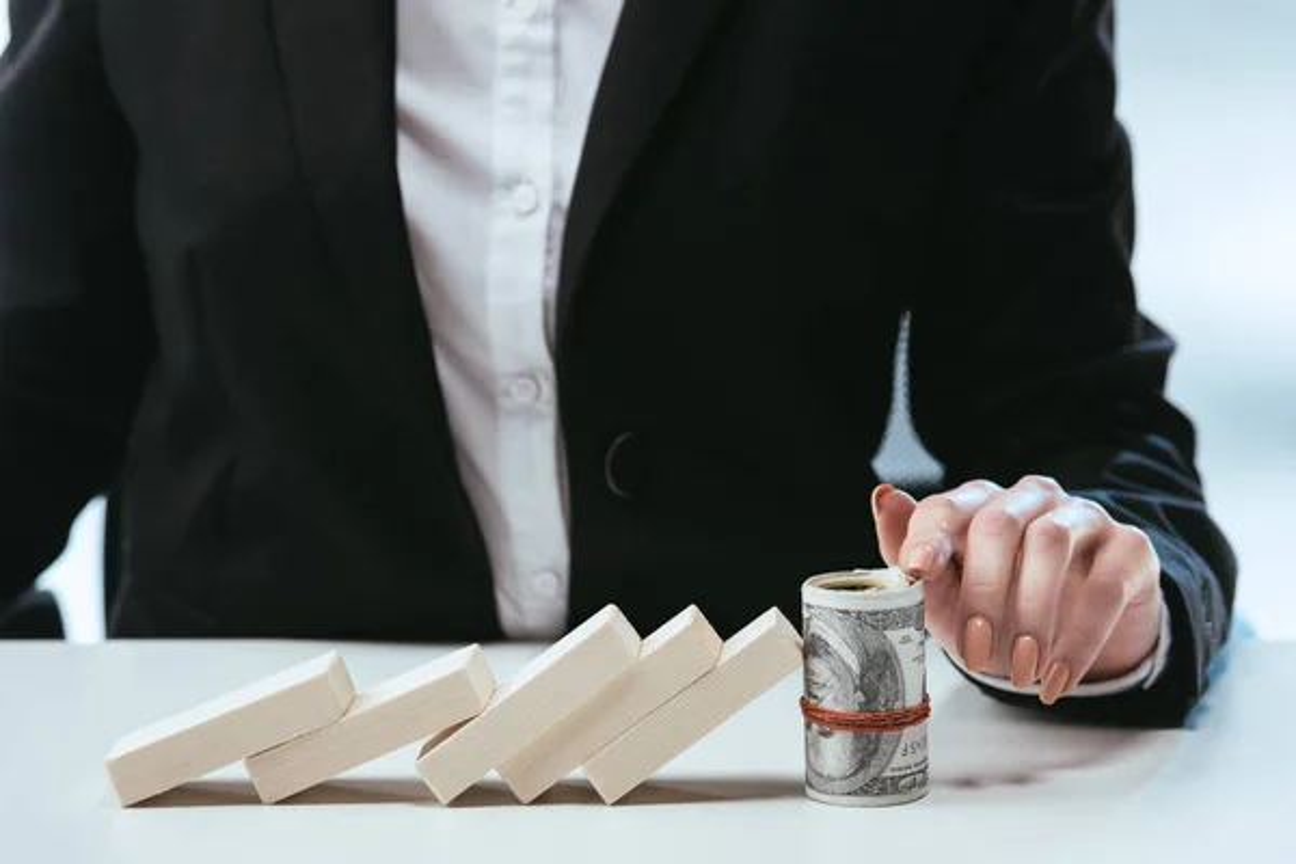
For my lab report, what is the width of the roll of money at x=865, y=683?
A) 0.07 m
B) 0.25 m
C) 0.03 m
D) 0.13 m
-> C
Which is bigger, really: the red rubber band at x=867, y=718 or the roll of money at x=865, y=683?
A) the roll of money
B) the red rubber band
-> A
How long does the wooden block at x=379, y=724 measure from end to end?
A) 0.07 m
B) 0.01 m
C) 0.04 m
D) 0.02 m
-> A
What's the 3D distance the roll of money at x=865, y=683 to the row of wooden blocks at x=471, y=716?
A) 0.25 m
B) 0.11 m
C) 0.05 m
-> B
